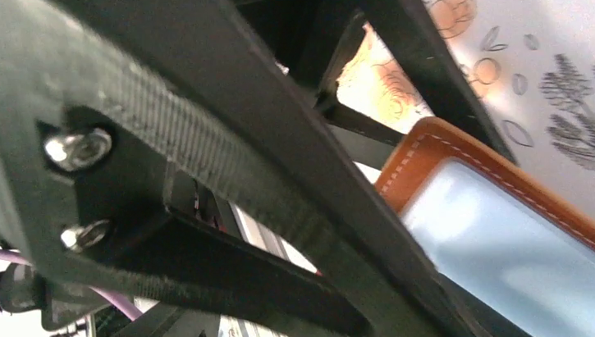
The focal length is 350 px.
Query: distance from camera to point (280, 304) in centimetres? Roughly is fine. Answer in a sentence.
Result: It's roughly 6cm from the lens.
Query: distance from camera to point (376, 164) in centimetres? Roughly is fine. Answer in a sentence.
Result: It's roughly 11cm from the lens.
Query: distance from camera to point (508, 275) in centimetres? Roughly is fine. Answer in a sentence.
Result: It's roughly 9cm from the lens.
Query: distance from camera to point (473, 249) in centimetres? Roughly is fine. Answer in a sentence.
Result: It's roughly 9cm from the lens.
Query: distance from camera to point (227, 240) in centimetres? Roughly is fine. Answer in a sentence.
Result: It's roughly 7cm from the lens.
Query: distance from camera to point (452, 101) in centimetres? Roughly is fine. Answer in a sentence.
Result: It's roughly 9cm from the lens.
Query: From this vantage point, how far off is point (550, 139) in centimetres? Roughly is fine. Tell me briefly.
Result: Roughly 10cm from the viewpoint.
